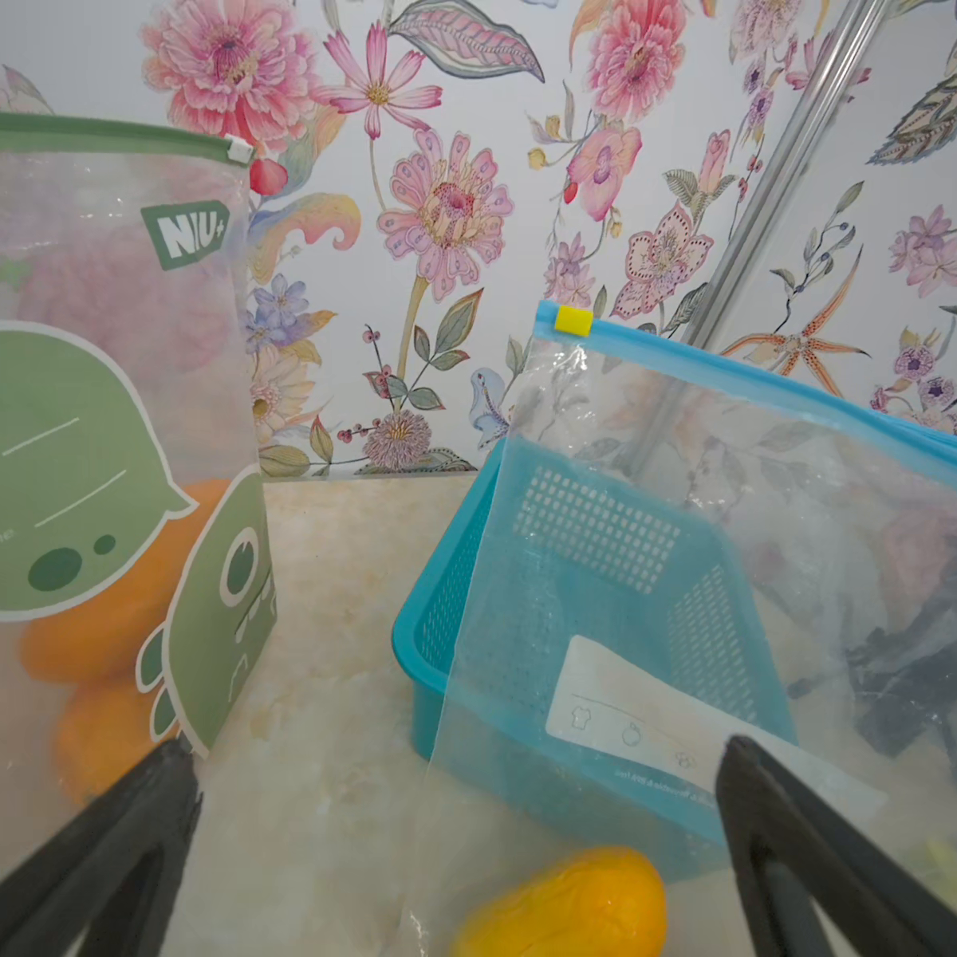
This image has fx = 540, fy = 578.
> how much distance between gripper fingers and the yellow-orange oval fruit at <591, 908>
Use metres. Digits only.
0.217
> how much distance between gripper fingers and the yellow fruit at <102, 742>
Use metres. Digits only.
0.249
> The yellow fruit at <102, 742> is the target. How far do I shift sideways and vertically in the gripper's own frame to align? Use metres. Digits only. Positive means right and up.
(-0.172, -0.140)
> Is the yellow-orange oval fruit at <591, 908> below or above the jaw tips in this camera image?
below
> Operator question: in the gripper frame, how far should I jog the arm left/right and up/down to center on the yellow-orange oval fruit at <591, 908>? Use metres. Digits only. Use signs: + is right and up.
(0.061, -0.195)
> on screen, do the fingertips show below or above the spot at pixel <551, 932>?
above
